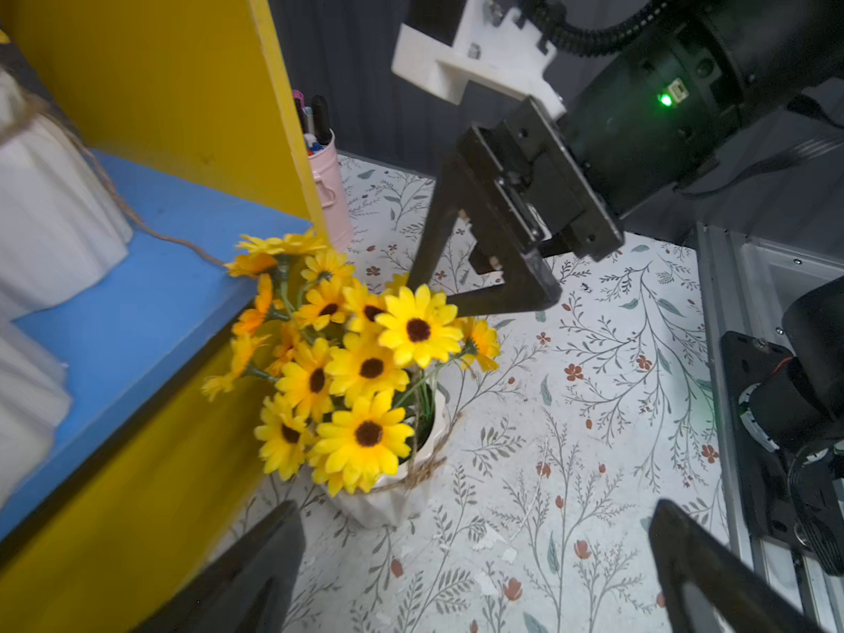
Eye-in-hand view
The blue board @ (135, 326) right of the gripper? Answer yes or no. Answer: No.
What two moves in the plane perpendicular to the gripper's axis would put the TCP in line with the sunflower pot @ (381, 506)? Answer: 0.058 m left and 0.111 m down.
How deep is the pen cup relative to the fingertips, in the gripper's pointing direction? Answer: 0.318 m.
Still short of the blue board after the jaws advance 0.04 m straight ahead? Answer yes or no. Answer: Yes.
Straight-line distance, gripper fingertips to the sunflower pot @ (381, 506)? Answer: 0.151 m.
